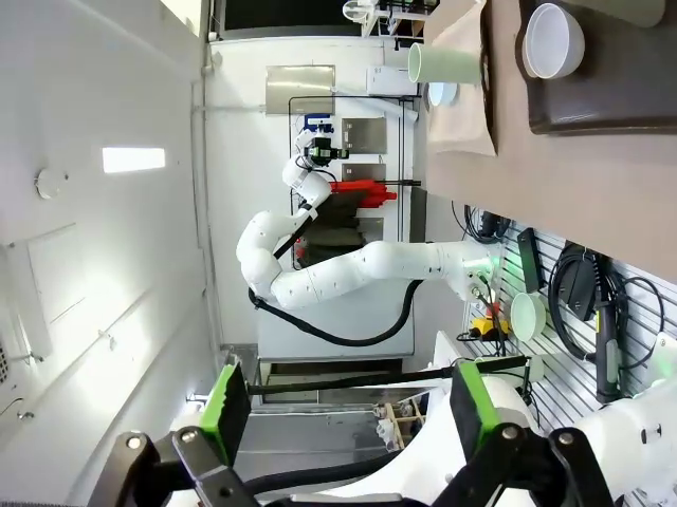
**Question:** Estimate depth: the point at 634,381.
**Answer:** Close to 19.5 in.

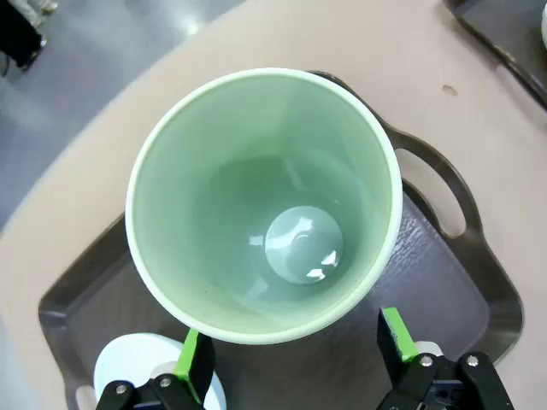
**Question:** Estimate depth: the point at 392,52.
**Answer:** Close to 10.7 in.

